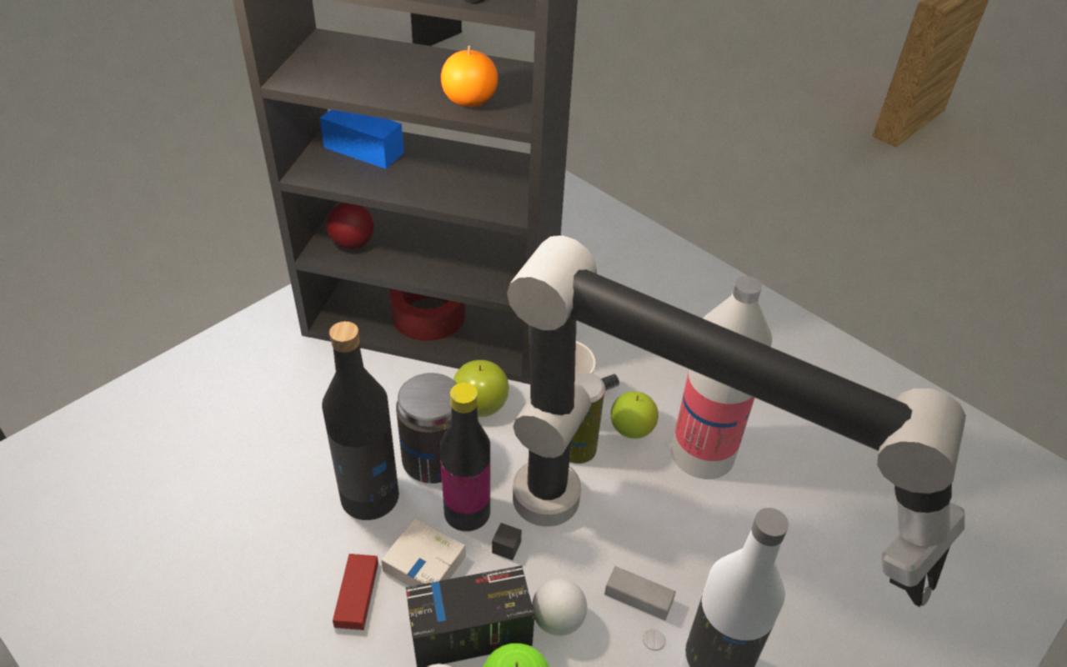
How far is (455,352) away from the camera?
1.35m

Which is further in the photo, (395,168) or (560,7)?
(395,168)

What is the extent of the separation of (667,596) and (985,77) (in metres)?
3.53

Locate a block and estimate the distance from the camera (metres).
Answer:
(506, 541), 1.106 metres

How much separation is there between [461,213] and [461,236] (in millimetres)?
185

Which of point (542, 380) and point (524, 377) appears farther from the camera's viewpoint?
point (524, 377)

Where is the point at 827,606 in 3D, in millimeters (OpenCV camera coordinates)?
(354, 329, 1090)

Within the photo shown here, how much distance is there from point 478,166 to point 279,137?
26.0 cm

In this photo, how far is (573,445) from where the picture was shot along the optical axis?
1.20m

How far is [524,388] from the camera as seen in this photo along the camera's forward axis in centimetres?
132.3

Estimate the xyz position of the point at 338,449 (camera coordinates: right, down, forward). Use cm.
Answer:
(-22.8, 13.6, 105.9)

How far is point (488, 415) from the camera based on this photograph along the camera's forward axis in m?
1.26

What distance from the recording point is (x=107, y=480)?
1.18 metres

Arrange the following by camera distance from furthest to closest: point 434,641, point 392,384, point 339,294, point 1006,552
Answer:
point 339,294
point 392,384
point 1006,552
point 434,641

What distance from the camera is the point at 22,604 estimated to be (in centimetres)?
105.6

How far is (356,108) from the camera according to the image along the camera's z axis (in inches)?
42.10

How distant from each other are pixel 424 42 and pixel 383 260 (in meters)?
2.75

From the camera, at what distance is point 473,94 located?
1034 millimetres
